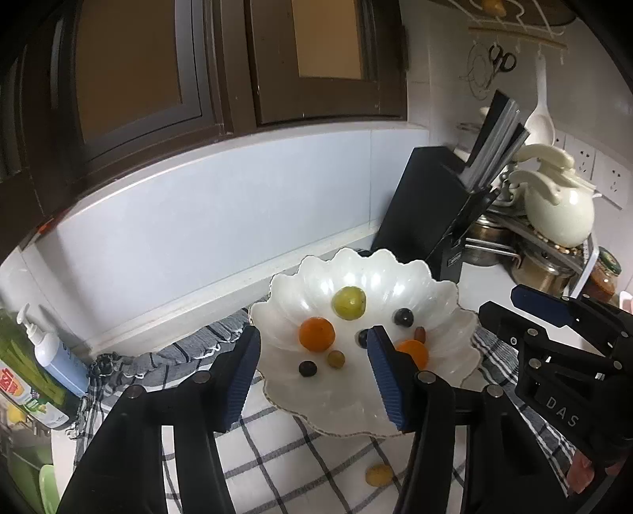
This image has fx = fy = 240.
Could you estimate how far the checked cloth at (300, 458) is from the camera?
[A] 21 cm
[B] 41 cm
Answer:
[A]
Relative to the camera, is the white scalloped bowl at (356, 409) nearer than the green plum at (348, 302)?
[A] No
[B] Yes
Answer:
[B]
What's the distance to pixel (452, 259) from the camera position?
[A] 35 cm
[B] 79 cm
[C] 52 cm
[D] 23 cm
Answer:
[A]
For the small olive fruit at (336, 359) and pixel (381, 131), whose distance to the camera is larger?
[A] pixel (381, 131)
[B] the small olive fruit at (336, 359)
Answer:
[A]
pixel (133, 371) vs pixel (442, 123), which is further away
[A] pixel (133, 371)
[B] pixel (442, 123)
Answer:
[B]
How much is the distance from pixel (224, 437) to the small olive fruit at (336, 359)?
[A] 29 cm
[B] 17 cm
Answer:
[B]
Distance from camera: which is greater, pixel (419, 115) or pixel (224, 437)?
[A] pixel (224, 437)
[B] pixel (419, 115)
Answer:
[B]
